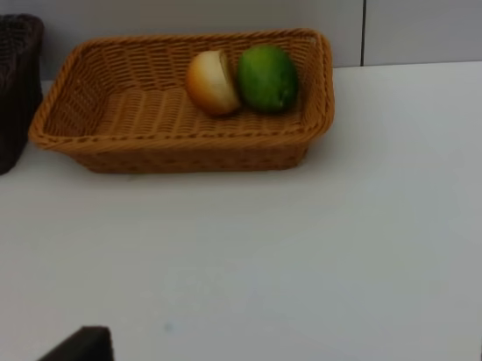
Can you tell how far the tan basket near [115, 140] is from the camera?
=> 46 cm.
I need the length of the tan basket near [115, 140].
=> 28 cm.
